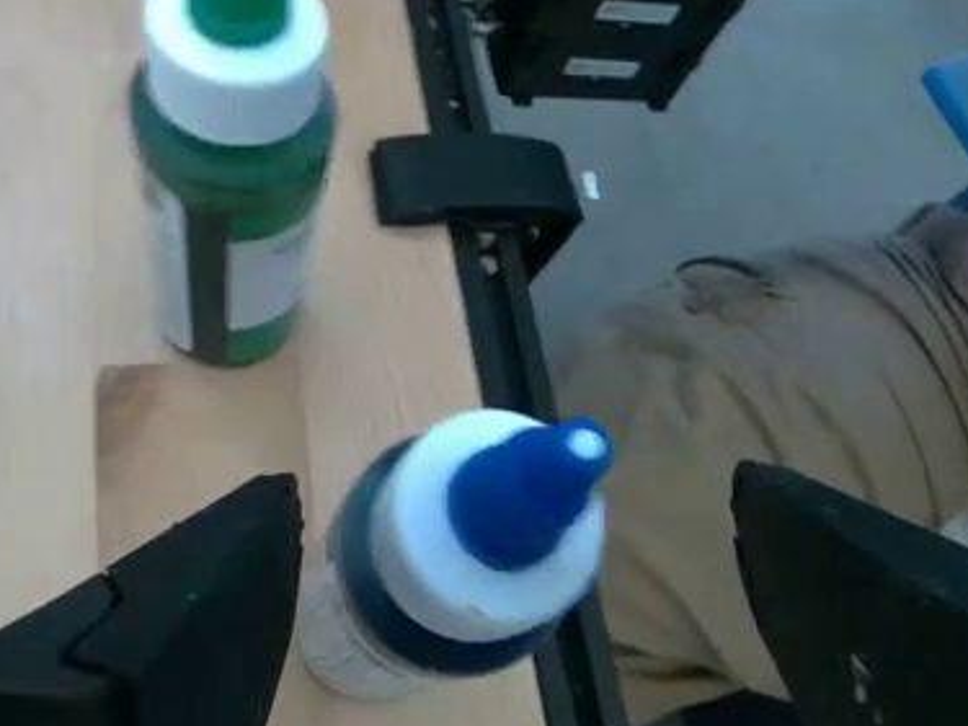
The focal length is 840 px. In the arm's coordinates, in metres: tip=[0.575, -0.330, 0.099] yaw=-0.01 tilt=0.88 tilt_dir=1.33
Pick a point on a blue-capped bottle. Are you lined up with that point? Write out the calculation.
Blue-capped bottle: at (465, 538)
Where the gripper would land if lowered vertically: (384, 608)
Offset right in the picture ≈ -0.012 m (measured in the arm's xy plane; from this camera angle, the point appears right of the landing spot)
Offset up in the picture ≈ -0.012 m (measured in the arm's xy plane; from this camera angle, the point appears above the landing spot)
Picture right, in the arm's axes = (cos(yaw), sin(yaw)) = (cos(-0.01), sin(-0.01)) = (1.000, -0.010)
Picture up, in the arm's axes = (-sin(yaw), cos(yaw)) = (0.010, 1.000)
Move = offset right * picture right + offset up * picture up = -0.012 * (1.000, -0.010) + (-0.012) * (0.010, 1.000) = (-0.012, -0.012) m
Goal = tip + move = (0.575, -0.330) + (-0.012, -0.012) = (0.563, -0.342) m
Distance to move = sqrt((-0.012)^2 + (-0.012)^2) = 0.017 m
Lined up (within 0.02 m)? 0.017 < 0.02, so yes
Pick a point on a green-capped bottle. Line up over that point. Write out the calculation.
Green-capped bottle: at (231, 86)
Where the gripper would land if lowered vertically: (384, 608)
Offset right in the picture ≈ -0.042 m
Offset up in the picture ≈ 0.048 m
Picture right, in the arm's axes = (cos(yaw), sin(yaw)) = (cos(-0.01), sin(-0.01)) = (1.000, -0.010)
Picture up, in the arm's axes = (-sin(yaw), cos(yaw)) = (0.010, 1.000)
Move = offset right * picture right + offset up * picture up = -0.042 * (1.000, -0.010) + 0.048 * (0.010, 1.000) = (-0.042, 0.048) m
Goal = tip + move = (0.575, -0.330) + (-0.042, 0.048) = (0.533, -0.282) m
Distance to move = sqrt((-0.042)^2 + 0.048^2) = 0.064 m
Lined up already (within 0.02 m)? 0.064 >= 0.02, so no
